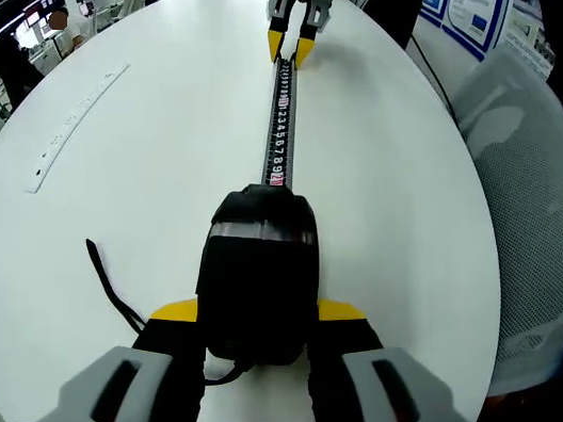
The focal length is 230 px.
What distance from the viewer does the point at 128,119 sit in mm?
231

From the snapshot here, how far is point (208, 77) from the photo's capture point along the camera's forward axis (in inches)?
10.79

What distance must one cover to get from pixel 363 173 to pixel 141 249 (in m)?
0.21

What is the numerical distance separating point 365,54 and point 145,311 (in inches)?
19.87

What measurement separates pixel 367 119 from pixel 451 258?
0.593 ft

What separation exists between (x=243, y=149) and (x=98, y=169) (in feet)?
0.56

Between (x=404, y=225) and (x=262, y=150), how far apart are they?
0.15 metres

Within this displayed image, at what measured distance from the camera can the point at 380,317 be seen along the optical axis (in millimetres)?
146

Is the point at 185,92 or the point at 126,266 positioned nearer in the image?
the point at 126,266

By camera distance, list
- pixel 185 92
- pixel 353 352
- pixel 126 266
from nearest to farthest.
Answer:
pixel 353 352 < pixel 126 266 < pixel 185 92

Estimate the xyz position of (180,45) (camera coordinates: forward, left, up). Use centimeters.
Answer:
(34.6, 20.7, 35.0)

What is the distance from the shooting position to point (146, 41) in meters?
0.39

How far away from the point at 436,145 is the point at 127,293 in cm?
36.8

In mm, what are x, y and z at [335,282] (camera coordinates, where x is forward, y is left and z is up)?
(157, -40, -53)

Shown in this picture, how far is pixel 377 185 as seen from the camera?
19.9cm

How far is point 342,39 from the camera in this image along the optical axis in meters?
0.37

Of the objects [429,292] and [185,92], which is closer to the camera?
[429,292]

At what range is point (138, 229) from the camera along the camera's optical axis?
16.5cm

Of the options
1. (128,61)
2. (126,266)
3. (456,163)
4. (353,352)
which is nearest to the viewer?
(353,352)

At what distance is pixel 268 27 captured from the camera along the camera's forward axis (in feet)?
1.28

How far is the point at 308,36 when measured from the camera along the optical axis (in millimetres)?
245

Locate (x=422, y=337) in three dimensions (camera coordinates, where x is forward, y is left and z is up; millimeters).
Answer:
(137, -117, -103)
